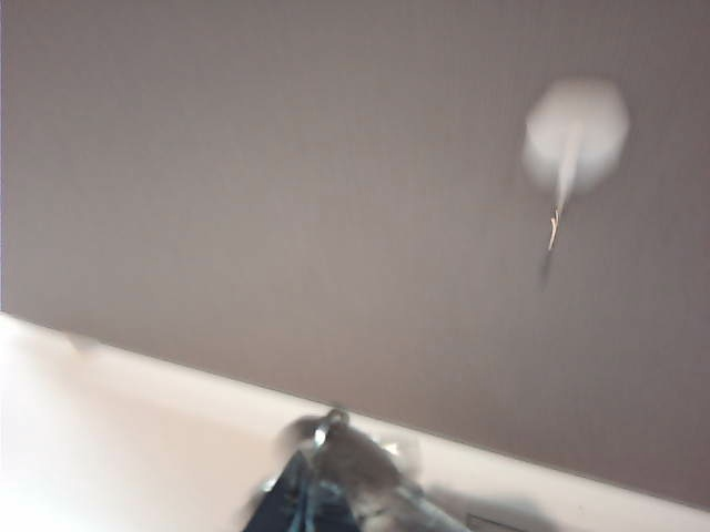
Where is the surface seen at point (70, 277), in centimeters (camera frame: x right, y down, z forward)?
(-18.8, 0.9, 32.7)

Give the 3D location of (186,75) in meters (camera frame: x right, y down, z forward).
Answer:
(-0.071, -0.077, 0.206)

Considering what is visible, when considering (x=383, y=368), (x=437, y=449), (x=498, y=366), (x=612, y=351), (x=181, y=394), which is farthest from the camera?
(x=181, y=394)

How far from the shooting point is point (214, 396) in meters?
0.408

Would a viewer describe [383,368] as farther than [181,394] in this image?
No

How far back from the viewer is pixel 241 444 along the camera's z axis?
1.228 ft

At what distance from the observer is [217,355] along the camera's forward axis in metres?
0.332

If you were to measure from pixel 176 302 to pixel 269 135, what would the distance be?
0.466 feet

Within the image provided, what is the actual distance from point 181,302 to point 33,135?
11.6 cm

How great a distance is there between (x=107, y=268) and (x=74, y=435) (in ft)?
0.518

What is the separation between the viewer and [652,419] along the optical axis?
243mm

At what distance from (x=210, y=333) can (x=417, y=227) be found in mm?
166

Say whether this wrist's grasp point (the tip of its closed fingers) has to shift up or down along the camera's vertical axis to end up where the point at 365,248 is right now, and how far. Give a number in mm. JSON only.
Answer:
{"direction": "up", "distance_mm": 44}

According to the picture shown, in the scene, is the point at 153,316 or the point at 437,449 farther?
the point at 437,449

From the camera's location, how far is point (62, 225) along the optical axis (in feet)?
0.961

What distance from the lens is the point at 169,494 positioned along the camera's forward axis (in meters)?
0.345

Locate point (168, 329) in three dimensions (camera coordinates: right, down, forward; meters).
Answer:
(-0.126, 0.043, 0.330)

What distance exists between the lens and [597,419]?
0.836 ft

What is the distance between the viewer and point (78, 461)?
36.4 centimetres

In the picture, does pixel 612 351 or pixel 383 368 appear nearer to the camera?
pixel 612 351

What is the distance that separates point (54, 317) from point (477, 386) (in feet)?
0.998

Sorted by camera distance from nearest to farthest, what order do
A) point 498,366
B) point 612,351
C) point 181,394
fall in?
point 612,351
point 498,366
point 181,394

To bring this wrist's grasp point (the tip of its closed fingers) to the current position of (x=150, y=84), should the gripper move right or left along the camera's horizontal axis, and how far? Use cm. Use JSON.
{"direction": "left", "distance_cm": 8.0}

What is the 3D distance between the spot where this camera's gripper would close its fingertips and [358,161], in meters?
0.137

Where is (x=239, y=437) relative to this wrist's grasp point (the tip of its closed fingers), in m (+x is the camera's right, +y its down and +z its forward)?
(-0.083, 0.092, 0.283)

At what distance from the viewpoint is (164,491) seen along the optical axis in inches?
13.65

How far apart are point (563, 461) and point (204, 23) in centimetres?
28.2
